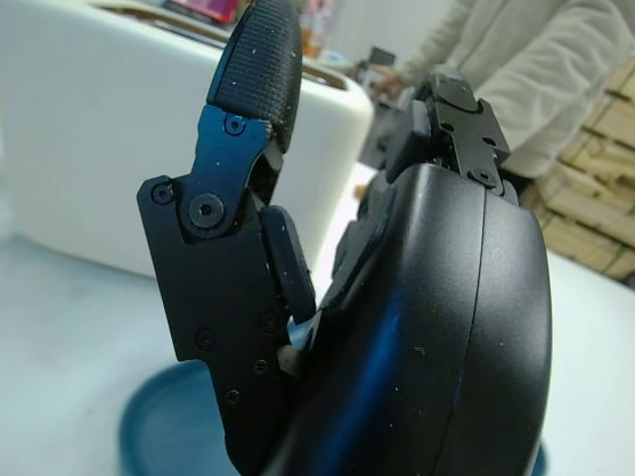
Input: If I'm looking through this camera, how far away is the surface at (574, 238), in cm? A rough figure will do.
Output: The distance between the lens and the surface at (574, 238) is 260 cm.
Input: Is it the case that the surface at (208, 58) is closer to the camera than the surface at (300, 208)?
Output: Yes.
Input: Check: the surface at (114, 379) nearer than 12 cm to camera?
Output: No.
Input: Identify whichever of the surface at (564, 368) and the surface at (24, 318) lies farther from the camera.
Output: Of the surface at (564, 368) and the surface at (24, 318), the one farther from the camera is the surface at (564, 368).
